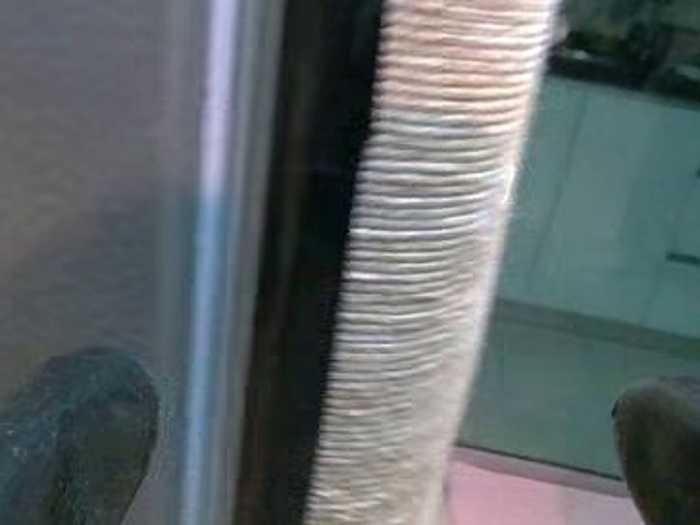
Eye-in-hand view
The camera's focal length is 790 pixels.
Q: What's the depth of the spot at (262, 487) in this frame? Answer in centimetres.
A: 13.4 cm
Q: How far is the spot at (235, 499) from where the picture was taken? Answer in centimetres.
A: 13.7 cm
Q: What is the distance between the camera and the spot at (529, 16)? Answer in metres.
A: 0.108 m
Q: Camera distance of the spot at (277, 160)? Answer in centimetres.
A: 10.6 cm
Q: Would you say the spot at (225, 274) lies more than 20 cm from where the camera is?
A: nope
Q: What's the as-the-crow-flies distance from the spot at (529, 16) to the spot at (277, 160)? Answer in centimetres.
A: 3.8 cm
